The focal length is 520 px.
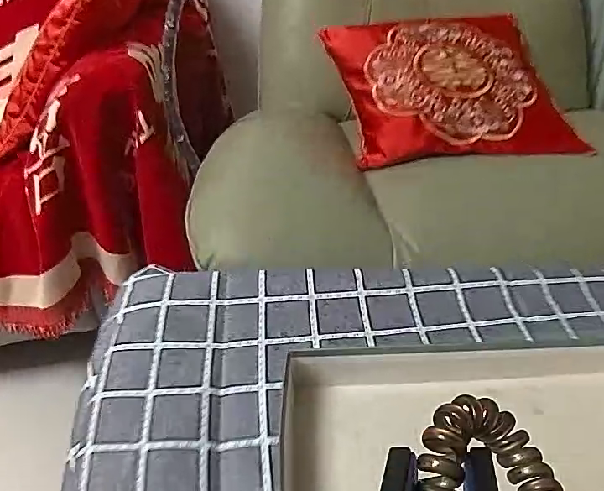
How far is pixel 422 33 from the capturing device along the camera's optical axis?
914mm

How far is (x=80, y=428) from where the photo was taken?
1.022 ft

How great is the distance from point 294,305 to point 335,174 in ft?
1.206

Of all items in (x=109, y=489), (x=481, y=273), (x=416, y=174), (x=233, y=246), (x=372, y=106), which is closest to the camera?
(x=109, y=489)

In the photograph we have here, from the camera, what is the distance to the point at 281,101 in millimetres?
1077

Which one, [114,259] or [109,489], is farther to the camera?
[114,259]

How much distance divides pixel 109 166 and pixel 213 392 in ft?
1.725

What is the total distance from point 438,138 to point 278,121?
0.857ft

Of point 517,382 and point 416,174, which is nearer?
point 517,382

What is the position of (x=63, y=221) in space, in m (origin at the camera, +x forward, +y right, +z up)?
(0.752, -0.377, 0.049)

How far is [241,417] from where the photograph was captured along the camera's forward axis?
0.314m

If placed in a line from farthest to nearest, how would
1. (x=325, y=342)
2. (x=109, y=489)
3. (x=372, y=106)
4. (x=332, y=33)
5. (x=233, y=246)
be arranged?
(x=332, y=33)
(x=372, y=106)
(x=233, y=246)
(x=325, y=342)
(x=109, y=489)

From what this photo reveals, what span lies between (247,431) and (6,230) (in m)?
0.688

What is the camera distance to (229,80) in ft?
4.951

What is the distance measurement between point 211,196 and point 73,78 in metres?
0.322

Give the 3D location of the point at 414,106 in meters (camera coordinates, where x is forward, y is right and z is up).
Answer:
(0.819, 0.175, 0.232)

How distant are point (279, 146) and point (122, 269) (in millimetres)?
322

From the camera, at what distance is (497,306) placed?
15.25 inches

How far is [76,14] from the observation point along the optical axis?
2.510 feet

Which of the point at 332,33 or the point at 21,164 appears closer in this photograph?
the point at 21,164

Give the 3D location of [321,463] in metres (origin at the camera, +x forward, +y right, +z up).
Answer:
(0.279, 0.008, -0.124)

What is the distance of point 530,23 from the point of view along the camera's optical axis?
1.046 metres

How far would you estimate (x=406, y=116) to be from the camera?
815 mm
